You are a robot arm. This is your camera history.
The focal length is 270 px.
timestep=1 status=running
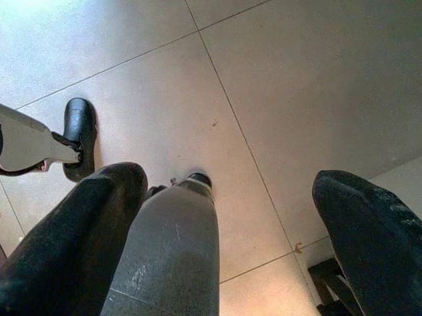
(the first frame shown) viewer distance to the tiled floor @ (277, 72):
61 centimetres.
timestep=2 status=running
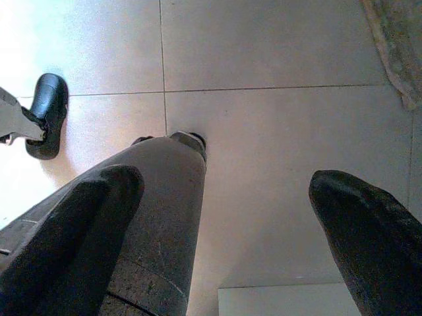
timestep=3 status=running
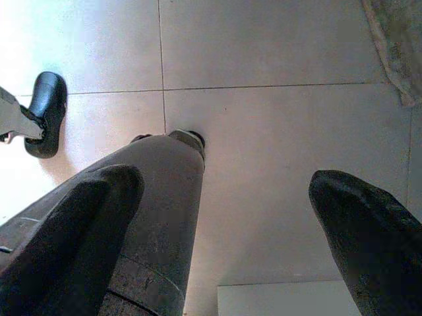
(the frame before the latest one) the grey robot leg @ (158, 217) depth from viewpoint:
12 centimetres.
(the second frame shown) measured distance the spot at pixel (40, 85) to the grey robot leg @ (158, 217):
59 centimetres.
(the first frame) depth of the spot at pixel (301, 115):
62 centimetres.
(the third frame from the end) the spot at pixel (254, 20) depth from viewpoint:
60 centimetres.
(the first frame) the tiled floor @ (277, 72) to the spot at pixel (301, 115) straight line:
12 centimetres.
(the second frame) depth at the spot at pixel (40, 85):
57 centimetres.
